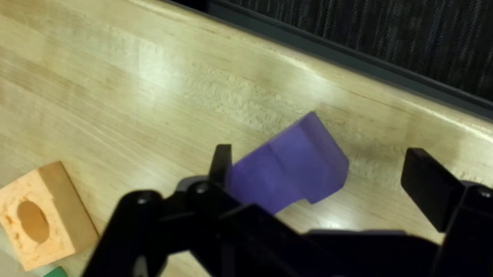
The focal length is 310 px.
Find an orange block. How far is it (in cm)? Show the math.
Position in the image: (65, 224)
Opposite edges: (22, 176), (63, 257)
Span in the image = √((63 - 22)² + (257 - 176)²) = 91 px
True span ≈ 7.4 cm
Depth = focal length × true span / span in the image = 310 × 7.4 / 91 = 25.2 cm
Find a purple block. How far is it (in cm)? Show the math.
Position in the image: (294, 170)
Opposite edges: (265, 143), (303, 198)
Span in the image = √((303 - 265)² + (198 - 143)²) = 67 px
True span ≈ 3.4 cm
Depth = focal length × true span / span in the image = 310 × 3.4 / 67 = 15.7 cm
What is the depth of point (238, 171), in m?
0.169
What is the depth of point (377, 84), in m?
0.173
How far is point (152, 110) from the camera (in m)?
0.225
